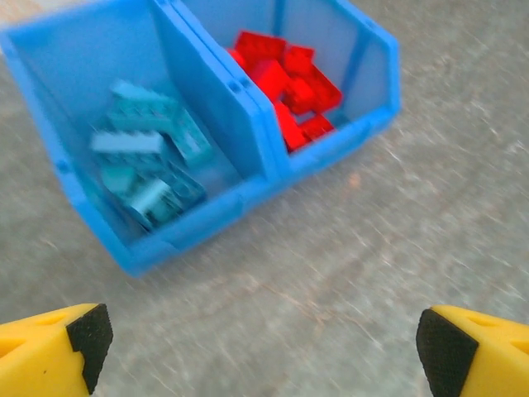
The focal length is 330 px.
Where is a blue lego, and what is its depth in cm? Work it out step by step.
Location: (138, 149)
Edges: (92, 150), (167, 150)
Apparent size = 167 - 92 = 75 px
Real size: about 6.7 cm
Distance = focal length * real size / apparent size = 330 * 6.7 / 75 = 29.5 cm
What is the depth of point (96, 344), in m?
0.086
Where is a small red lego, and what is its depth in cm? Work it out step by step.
Location: (298, 57)
Edges: (283, 58), (312, 63)
Apparent size = sqrt((312 - 283)^2 + (63 - 58)^2) = 29 px
Real size: about 3.4 cm
Distance = focal length * real size / apparent size = 330 * 3.4 / 29 = 38.7 cm
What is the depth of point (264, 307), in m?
0.296
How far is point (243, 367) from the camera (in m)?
0.273
